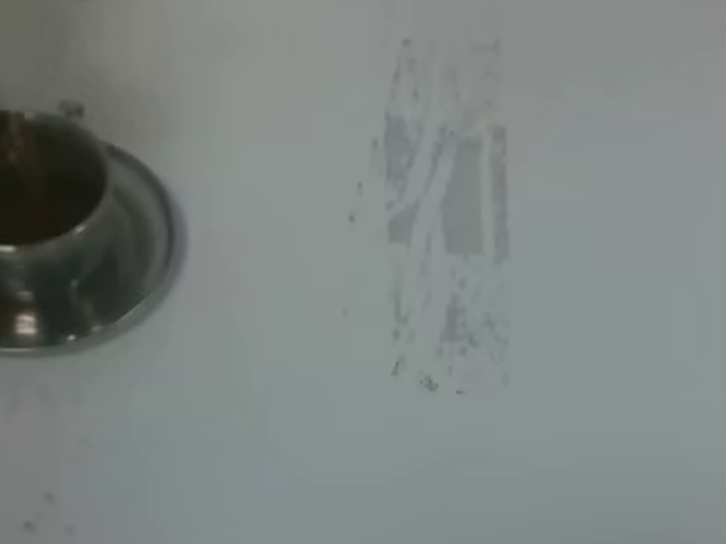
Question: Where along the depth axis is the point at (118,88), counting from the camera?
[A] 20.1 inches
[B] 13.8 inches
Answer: A

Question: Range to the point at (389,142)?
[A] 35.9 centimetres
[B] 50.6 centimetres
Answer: B

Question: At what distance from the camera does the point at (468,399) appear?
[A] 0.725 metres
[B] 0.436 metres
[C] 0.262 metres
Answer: B

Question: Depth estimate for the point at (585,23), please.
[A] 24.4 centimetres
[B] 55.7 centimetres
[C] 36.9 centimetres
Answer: B

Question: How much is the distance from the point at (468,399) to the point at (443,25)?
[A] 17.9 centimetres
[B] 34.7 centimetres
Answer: A

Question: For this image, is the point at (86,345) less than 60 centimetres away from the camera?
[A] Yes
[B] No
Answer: A

